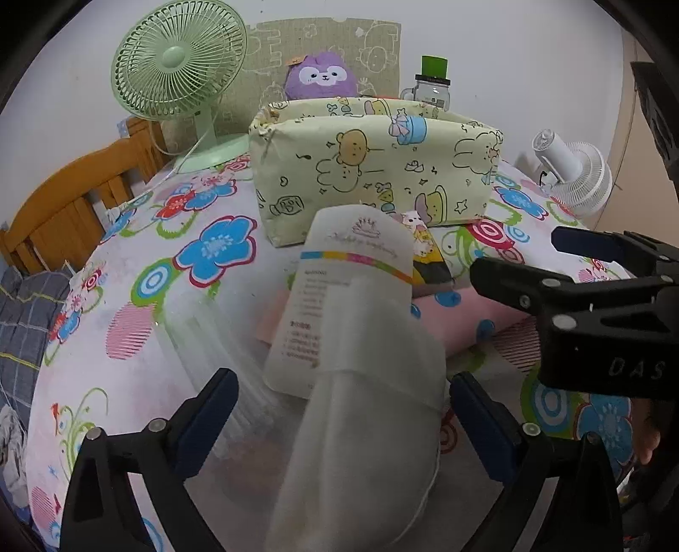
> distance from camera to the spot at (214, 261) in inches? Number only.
7.8
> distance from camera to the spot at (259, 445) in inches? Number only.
4.3
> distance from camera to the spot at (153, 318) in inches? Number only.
6.3
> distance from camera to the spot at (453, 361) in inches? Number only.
5.4
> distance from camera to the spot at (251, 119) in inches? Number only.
18.4
